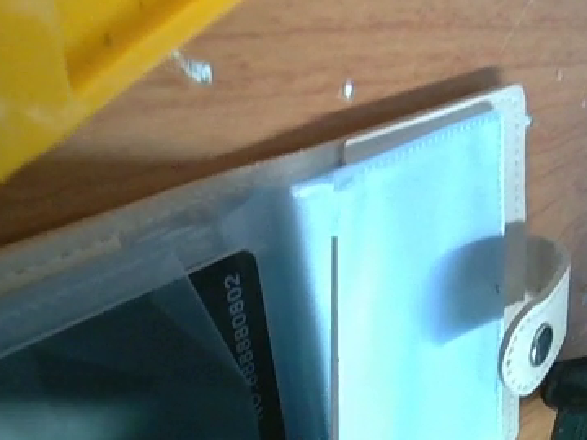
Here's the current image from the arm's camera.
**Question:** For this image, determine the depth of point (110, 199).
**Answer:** 9.4 cm

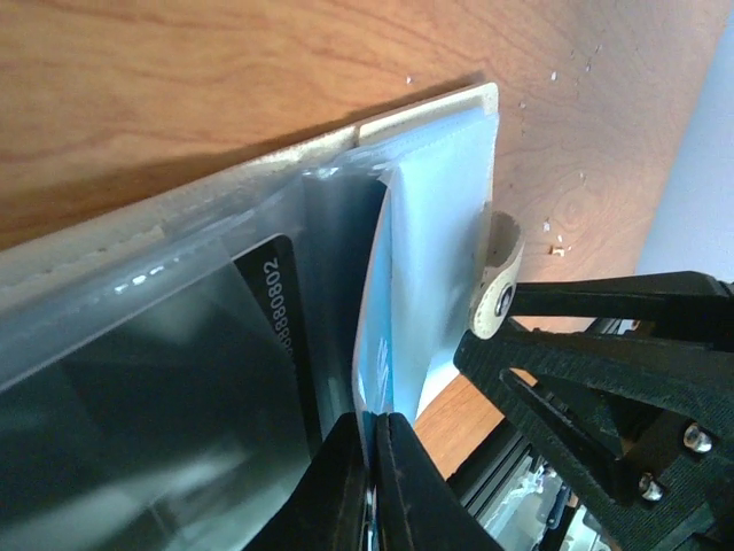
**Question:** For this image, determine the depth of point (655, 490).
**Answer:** 12.1 cm

